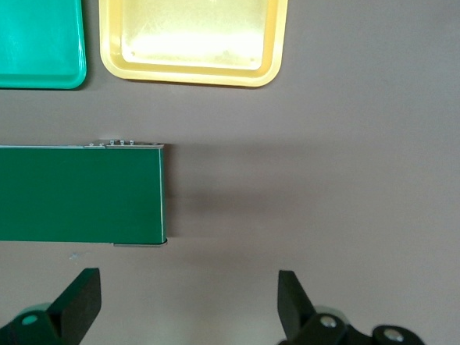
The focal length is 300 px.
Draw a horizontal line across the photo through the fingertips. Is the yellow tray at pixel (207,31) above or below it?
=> Above.
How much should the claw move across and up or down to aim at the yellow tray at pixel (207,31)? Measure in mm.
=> 7mm to the right, 230mm up.
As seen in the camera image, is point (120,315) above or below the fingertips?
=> Below.
